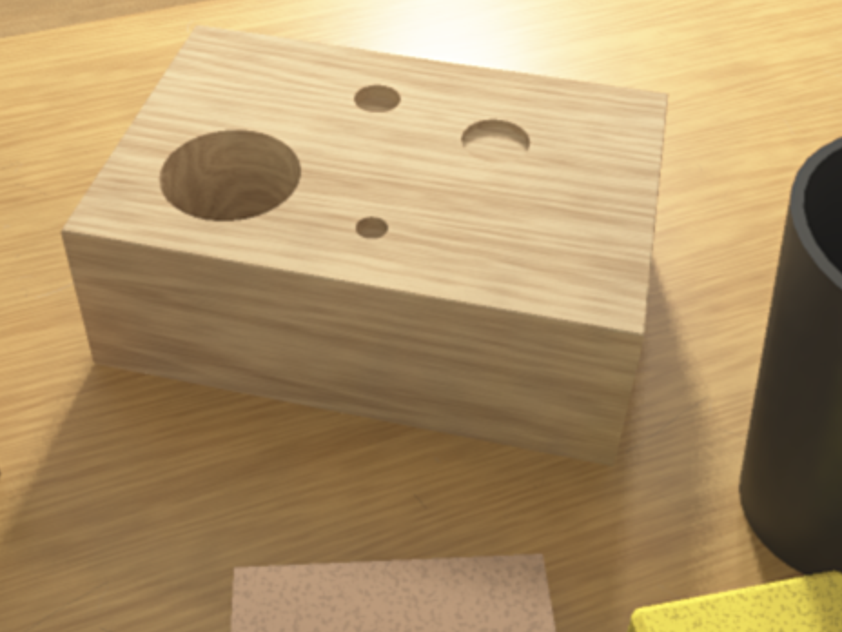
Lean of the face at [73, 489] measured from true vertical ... 90 degrees
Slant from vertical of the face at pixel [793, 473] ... 6 degrees
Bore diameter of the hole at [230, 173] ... 0.044 m
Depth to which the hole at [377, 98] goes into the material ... 0.005 m
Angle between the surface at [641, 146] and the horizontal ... 0 degrees
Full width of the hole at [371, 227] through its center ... 0.010 m
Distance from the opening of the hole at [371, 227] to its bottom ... 0.005 m
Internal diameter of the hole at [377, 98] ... 0.016 m
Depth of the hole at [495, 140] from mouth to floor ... 0.003 m
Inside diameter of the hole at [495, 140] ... 0.022 m
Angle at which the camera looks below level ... 48 degrees
